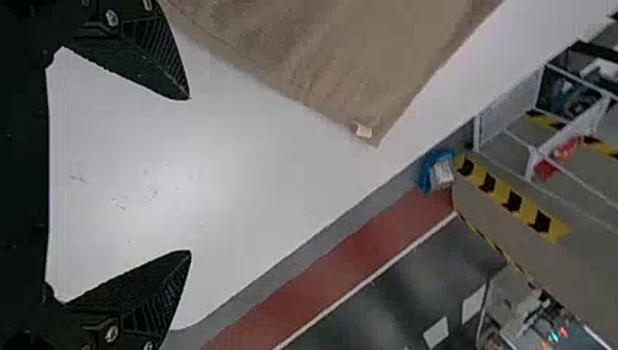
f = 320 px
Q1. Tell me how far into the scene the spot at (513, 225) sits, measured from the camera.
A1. around 2097 mm

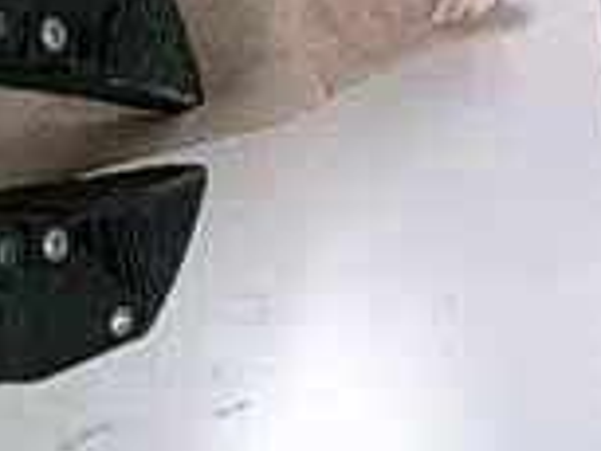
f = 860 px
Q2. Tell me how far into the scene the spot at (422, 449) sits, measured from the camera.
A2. around 347 mm

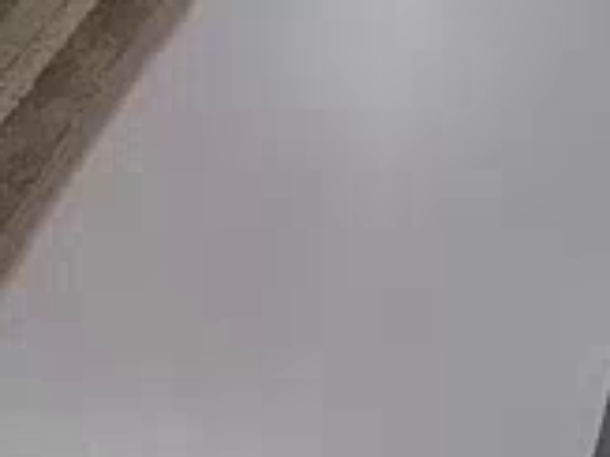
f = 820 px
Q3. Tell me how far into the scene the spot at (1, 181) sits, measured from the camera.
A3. around 234 mm

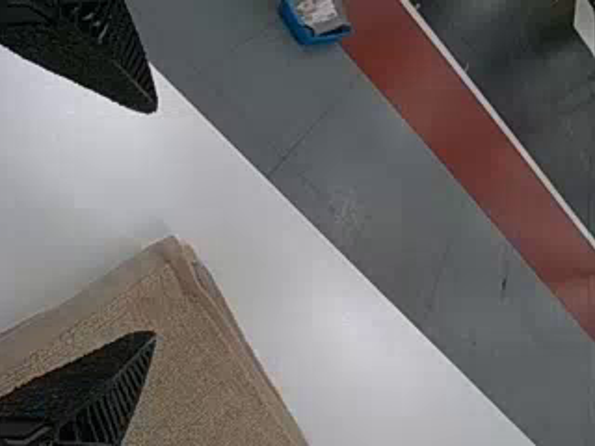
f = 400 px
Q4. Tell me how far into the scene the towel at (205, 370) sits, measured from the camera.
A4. around 269 mm

